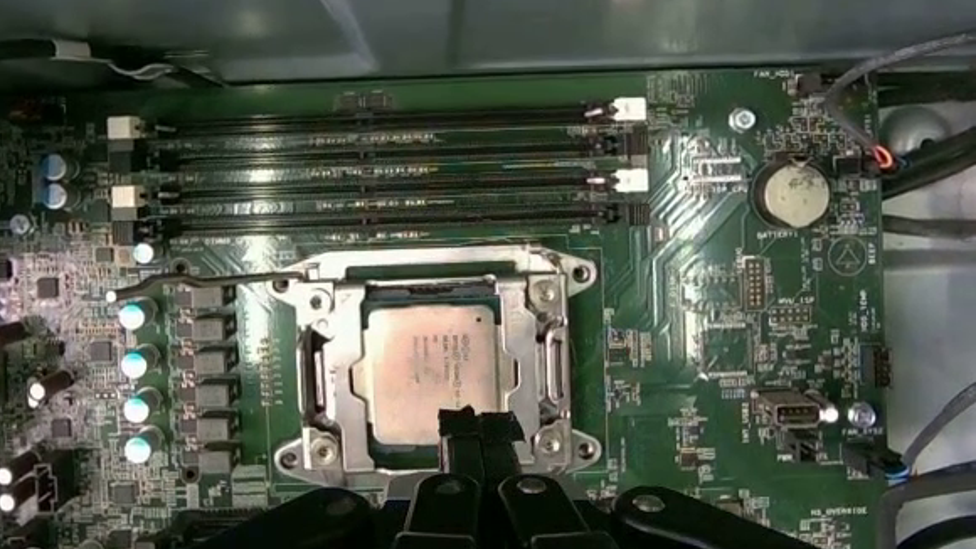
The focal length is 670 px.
(1) need distance the cpu cover at (322, 362) to the coin battery at (790, 192)
In cm, please. A rough figure will do.
Solution: The cpu cover at (322, 362) and the coin battery at (790, 192) sit about 15 cm from each other.
(2) is the coin battery at (790, 192) thinner than 5 cm across
(Y/N)
Solution: Y
(3) depth from camera for the coin battery at (790, 192)
In cm, please. A rough figure will do.
Solution: In this image, the depth of the coin battery at (790, 192) is roughly 20 cm.
